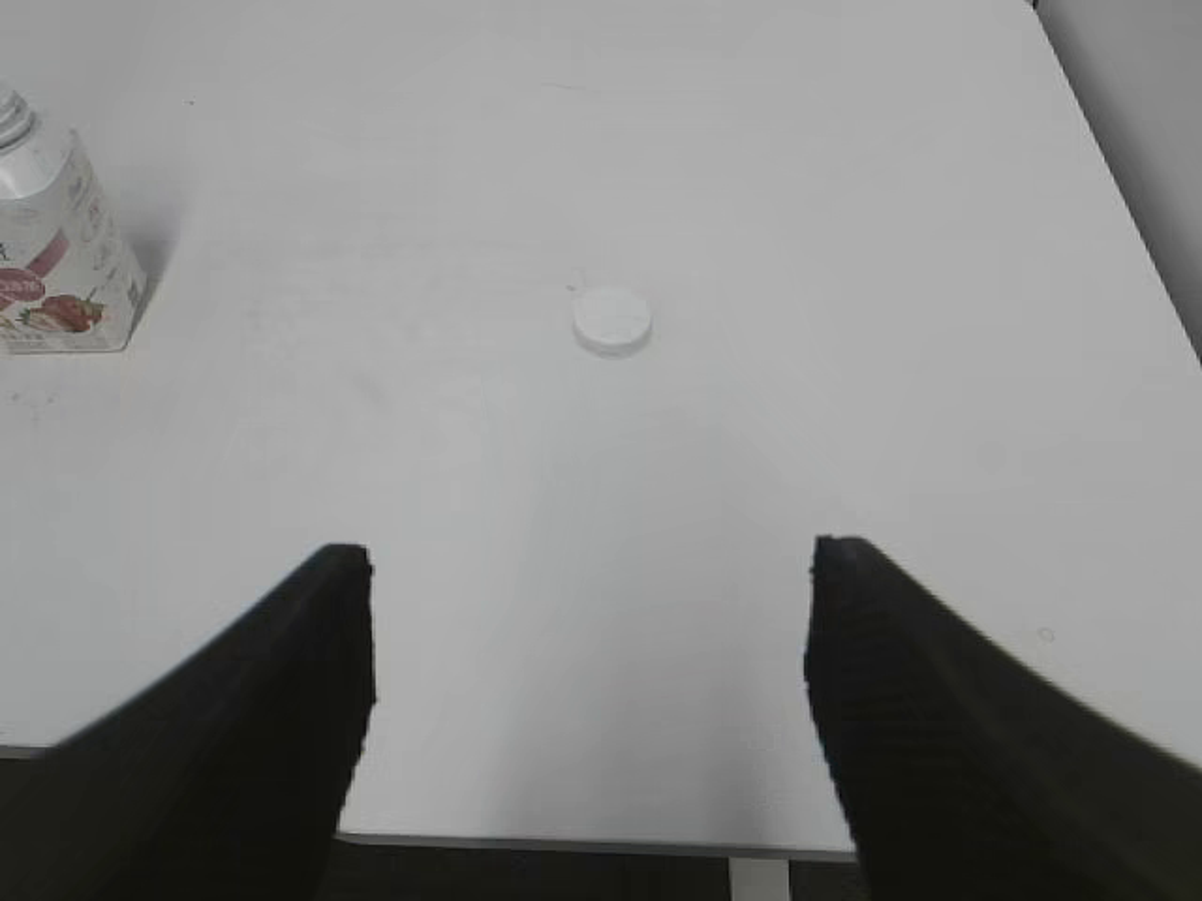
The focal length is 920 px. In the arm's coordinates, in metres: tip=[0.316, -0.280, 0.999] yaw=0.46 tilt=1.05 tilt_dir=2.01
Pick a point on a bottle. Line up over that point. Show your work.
Bottle: at (72, 280)
Going straight down, the gripper lands: below the image
Gap right in the image ≈ -0.223 m
Gap up in the image ≈ 0.252 m
Image right, in the arm's axes = (cos(yaw), sin(yaw)) = (cos(0.46), sin(0.46)) = (0.896, 0.444)
Image up, in the arm's axes = (-sin(yaw), cos(yaw)) = (-0.444, 0.896)
Move = gap right × image right + gap up × image up = -0.223 × (0.896, 0.444) + 0.252 × (-0.444, 0.896) = (-0.312, 0.127) m
New position = tip + move = (0.316, -0.280) + (-0.312, 0.127) = (0.004, -0.153) m
Distance to move = √((-0.312)² + 0.127²) = 0.337 m
Already lined up (within 0.02 m)? 0.337 ≥ 0.02, so no
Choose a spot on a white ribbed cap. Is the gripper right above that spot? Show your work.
White ribbed cap: at (14, 111)
Going straight down, the gripper lands: below the image
Gap right in the image ≈ -0.221 m
Gap up in the image ≈ 0.269 m
Image right, in the arm's axes = (cos(yaw), sin(yaw)) = (cos(0.46), sin(0.46)) = (0.896, 0.444)
Image up, in the arm's axes = (-sin(yaw), cos(yaw)) = (-0.444, 0.896)
Move = gap right × image right + gap up × image up = -0.221 × (0.896, 0.444) + 0.269 × (-0.444, 0.896) = (-0.317, 0.143) m
New position = tip + move = (0.316, -0.280) + (-0.317, 0.143) = (-0.001, -0.137) m
Distance to move = √((-0.317)² + 0.143²) = 0.348 m
Lined up (within 0.02 m)? 0.348 ≥ 0.02, so no
